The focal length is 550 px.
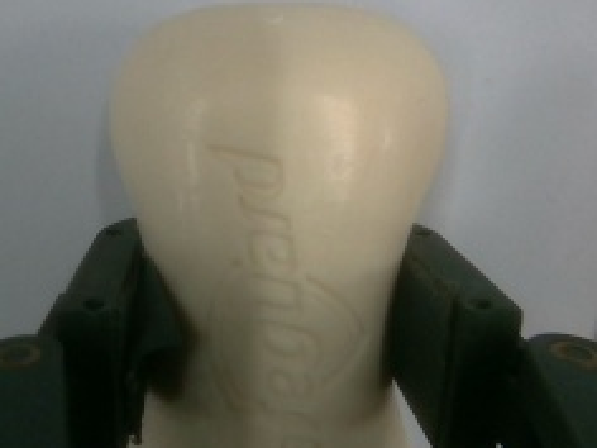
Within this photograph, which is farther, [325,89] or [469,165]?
[469,165]

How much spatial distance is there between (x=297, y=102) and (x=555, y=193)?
65 millimetres

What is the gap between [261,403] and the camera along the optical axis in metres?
0.078

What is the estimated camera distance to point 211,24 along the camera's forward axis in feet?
0.245

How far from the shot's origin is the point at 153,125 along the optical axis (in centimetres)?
7.3

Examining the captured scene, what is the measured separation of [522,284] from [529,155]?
0.086 feet

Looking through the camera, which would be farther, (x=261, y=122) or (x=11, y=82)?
(x=11, y=82)

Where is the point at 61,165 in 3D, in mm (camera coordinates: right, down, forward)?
(-45, -11, 100)

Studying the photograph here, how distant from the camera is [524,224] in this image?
0.115 m

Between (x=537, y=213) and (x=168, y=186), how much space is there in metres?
0.076

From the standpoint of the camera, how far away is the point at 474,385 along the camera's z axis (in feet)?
0.250

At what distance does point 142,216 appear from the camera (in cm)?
7.9

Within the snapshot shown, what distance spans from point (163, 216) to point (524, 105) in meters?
0.072

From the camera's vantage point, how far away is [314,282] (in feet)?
0.253

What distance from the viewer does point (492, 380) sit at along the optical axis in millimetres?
76

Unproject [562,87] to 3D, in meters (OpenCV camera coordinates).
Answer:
(0.048, -0.025, 0.109)

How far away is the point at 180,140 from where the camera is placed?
0.237 ft

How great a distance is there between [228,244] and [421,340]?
0.031 m

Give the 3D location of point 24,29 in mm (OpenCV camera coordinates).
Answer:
(-49, -35, 92)
